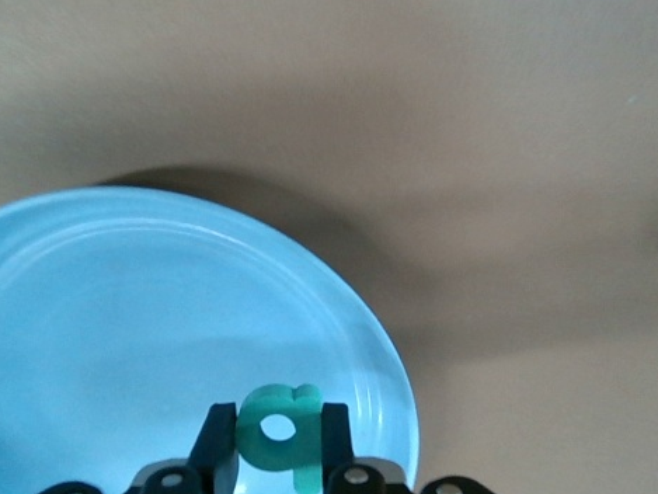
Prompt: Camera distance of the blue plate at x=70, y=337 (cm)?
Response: 20.4 centimeters

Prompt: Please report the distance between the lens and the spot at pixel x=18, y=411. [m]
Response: 0.215 meters

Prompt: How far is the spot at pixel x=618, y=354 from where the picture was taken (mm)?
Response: 208 millimeters

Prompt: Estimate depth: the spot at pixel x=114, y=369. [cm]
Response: 20.9 centimeters

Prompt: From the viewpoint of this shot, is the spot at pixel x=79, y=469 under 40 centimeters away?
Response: yes

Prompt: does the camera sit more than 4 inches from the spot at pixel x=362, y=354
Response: yes

